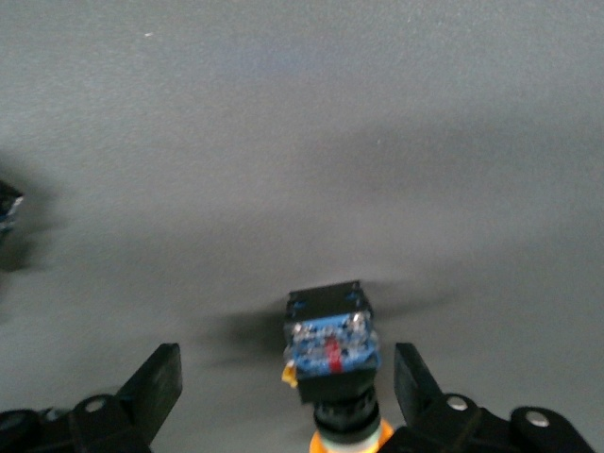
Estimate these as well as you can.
What's the range from the camera to pixel (489, 72)? Measure in centimeters. Say it as you would aloud. Fourteen centimetres
What's the range from the camera to the yellow-capped button @ (290, 376)? Measure in centimeters. Say it as you would aloud. Sixteen centimetres
What's the range from the camera to pixel (552, 311)? Measure in centimeters. Say it as you would aloud. Seventeen centimetres
What's the range from the camera to pixel (330, 355)? Measure in centimeters. Say it as you would aloud. Fifteen centimetres
What's the range from the camera to pixel (483, 287)? Measure in centimeters. Say it as you would aloud. Sixteen centimetres
